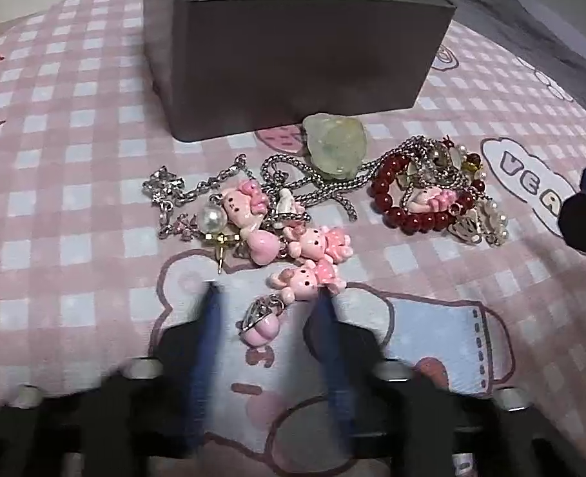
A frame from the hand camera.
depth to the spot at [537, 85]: 29.7 cm
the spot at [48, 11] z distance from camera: 21.2 cm
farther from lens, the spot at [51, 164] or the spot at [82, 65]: The spot at [82, 65]
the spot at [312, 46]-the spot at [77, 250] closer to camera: The spot at [77, 250]
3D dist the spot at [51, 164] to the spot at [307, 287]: 11.5 cm
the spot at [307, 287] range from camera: 13.6 cm
